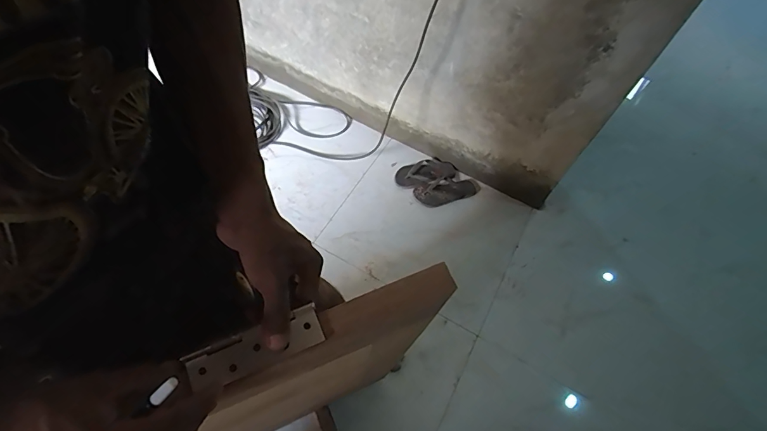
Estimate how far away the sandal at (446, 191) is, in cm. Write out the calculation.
Edge pixels: (417, 199), (477, 182)
Actual size ≈ 22.8 cm
Apparent size = √((477 - 417)² + (199 - 182)²) = 62 px
Focal length ≈ 410 px
Depth = focal length · actual size / apparent size = 410 · 22.8 / 62 = 150.8 cm
